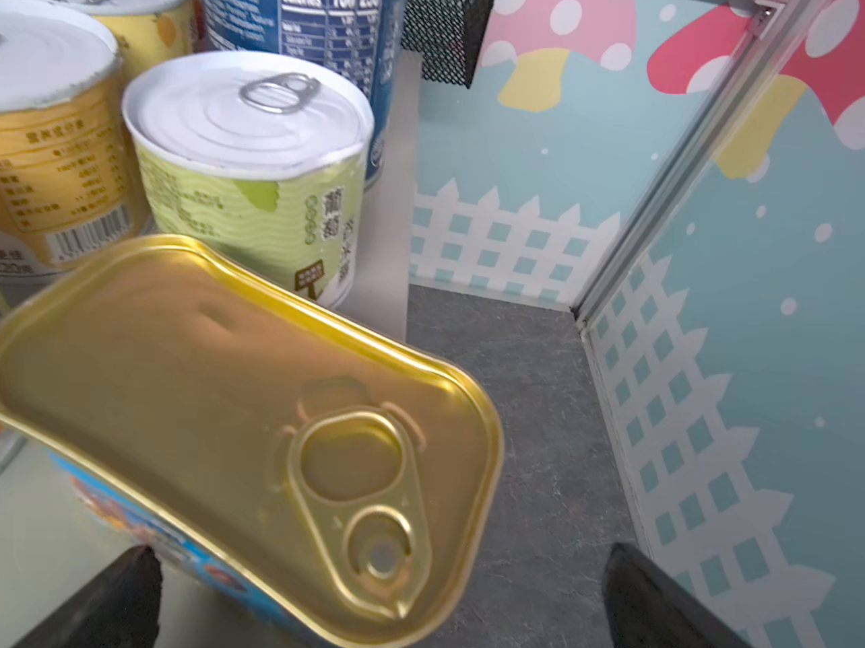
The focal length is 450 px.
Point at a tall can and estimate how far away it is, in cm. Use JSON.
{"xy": [250, 128], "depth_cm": 13.8}
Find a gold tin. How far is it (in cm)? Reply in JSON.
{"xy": [304, 450], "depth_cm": 8.5}
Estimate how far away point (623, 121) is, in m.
0.56
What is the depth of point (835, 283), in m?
0.38
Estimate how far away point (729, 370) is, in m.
0.47
